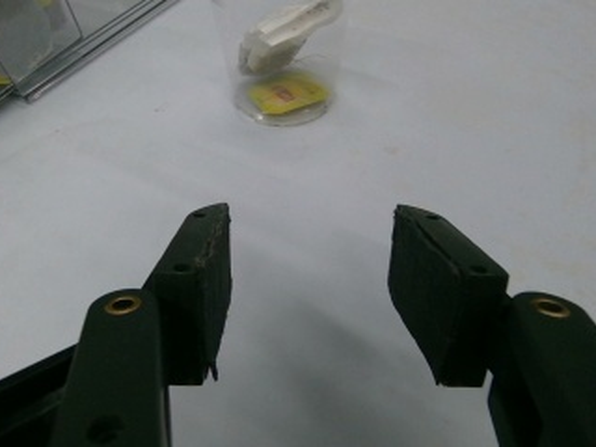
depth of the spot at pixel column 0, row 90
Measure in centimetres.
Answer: 18.7 cm
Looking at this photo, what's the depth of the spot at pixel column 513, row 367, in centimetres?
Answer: 6.6 cm
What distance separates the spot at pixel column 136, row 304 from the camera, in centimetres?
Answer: 6.5 cm
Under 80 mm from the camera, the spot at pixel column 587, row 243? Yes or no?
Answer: no
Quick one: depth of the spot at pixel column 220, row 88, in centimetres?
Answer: 20.0 cm
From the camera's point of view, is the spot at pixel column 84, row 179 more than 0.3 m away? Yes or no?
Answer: no
